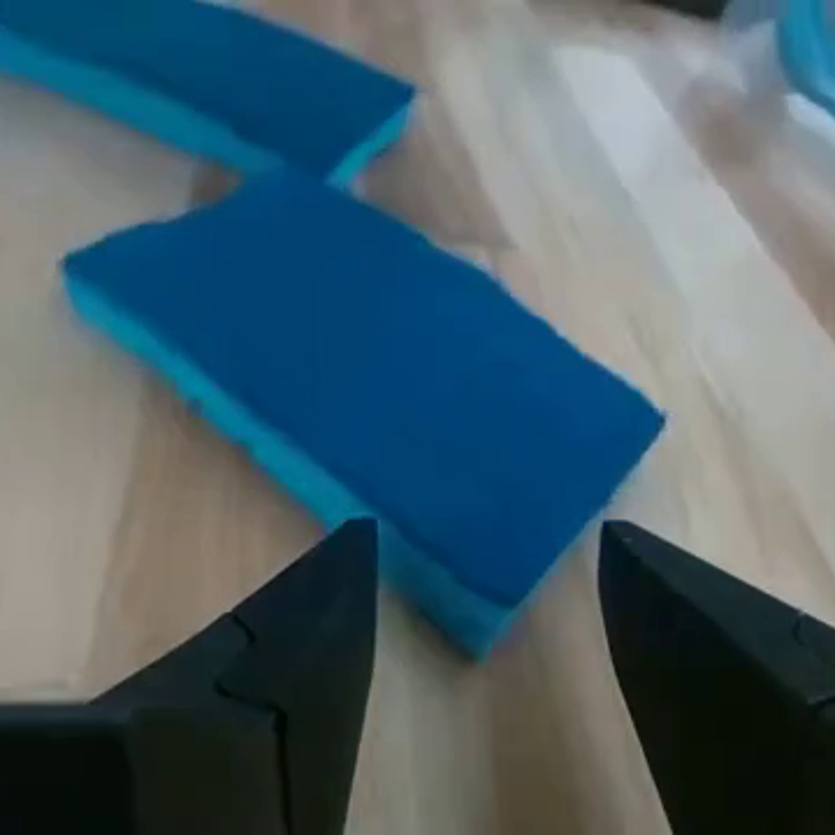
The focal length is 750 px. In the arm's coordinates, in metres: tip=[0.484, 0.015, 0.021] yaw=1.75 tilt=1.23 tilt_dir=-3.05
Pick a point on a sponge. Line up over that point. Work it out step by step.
Sponge: pixel (374, 383)
Where the gripper would land: (469, 589)
Error right in the image ≈ -0.018 m
Error up in the image ≈ 0.041 m
Image right, in the arm's axes = (cos(yaw), sin(yaw)) = (cos(1.75), sin(1.75)) = (-0.178, 0.984)
Image up, in the arm's axes = (-sin(yaw), cos(yaw)) = (-0.984, -0.178)
Move = error right × image right + error up × image up = -0.018 × (-0.178, 0.984) + 0.041 × (-0.984, -0.178) = (-0.037, -0.025) m
Goal = tip + move = (0.484, 0.015) + (-0.037, -0.025) = (0.447, -0.010) m
Distance to move = √((-0.037)² + (-0.025)²) = 0.045 m
Lined up already (within 0.02 m)? 0.045 ≥ 0.02, so no
